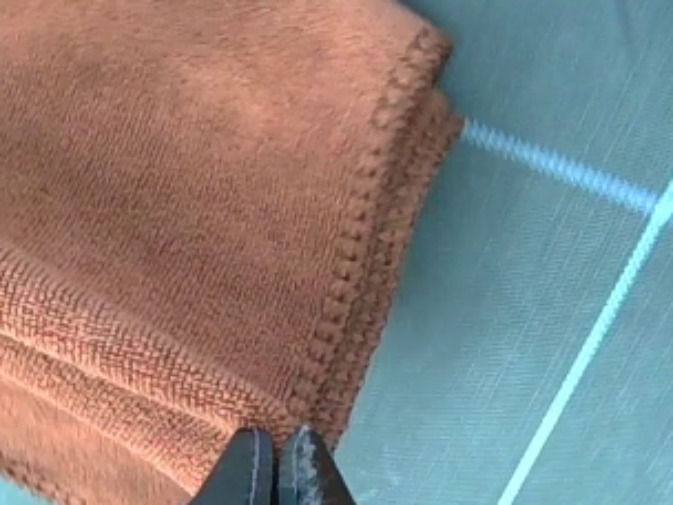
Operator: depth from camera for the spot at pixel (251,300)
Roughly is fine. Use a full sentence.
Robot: Looking through the camera, the spot at pixel (251,300) is about 17 cm away.
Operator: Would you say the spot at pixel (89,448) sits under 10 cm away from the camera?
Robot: No
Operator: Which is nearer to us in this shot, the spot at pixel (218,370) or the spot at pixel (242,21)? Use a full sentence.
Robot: Weighing the spot at pixel (218,370) against the spot at pixel (242,21) for camera distance, the nearer is the spot at pixel (218,370).
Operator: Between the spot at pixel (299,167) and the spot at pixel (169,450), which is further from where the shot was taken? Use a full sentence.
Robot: From the camera's viewpoint, the farther of the spot at pixel (169,450) and the spot at pixel (299,167) is the spot at pixel (299,167).
